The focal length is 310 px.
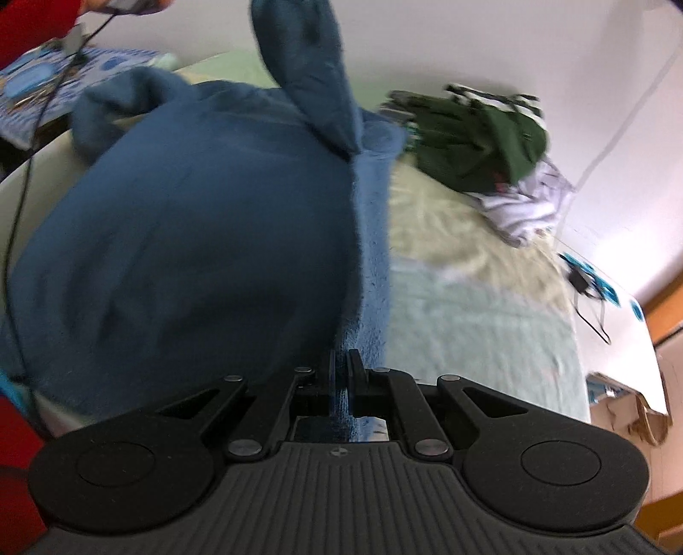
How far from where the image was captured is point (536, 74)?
1.614 feet

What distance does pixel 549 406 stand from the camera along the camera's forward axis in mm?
240

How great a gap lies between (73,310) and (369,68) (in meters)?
0.70

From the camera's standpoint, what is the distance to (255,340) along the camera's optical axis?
0.20 meters

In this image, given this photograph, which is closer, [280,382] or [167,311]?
[280,382]

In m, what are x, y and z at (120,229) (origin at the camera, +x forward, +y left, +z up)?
(0.207, 0.174, 0.040)

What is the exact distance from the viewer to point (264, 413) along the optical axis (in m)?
0.07

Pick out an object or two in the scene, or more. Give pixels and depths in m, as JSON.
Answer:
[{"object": "blue fleece garment", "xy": [192, 222], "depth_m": 0.238}, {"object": "white garment", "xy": [525, 209], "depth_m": 0.405}, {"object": "bed", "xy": [478, 308], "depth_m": 0.289}]

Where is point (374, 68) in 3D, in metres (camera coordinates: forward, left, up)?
(0.589, -0.078, 0.467)

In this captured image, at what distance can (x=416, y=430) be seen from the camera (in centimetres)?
6.2

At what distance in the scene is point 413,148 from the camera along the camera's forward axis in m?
0.44

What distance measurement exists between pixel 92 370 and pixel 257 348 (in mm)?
111

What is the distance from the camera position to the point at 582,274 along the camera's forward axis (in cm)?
62.8

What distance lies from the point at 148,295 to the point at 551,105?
0.82 meters

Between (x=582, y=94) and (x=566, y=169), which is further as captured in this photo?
(x=566, y=169)

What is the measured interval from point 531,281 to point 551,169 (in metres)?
0.28

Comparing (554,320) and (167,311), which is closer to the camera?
(167,311)

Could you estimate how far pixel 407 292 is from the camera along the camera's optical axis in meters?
0.27
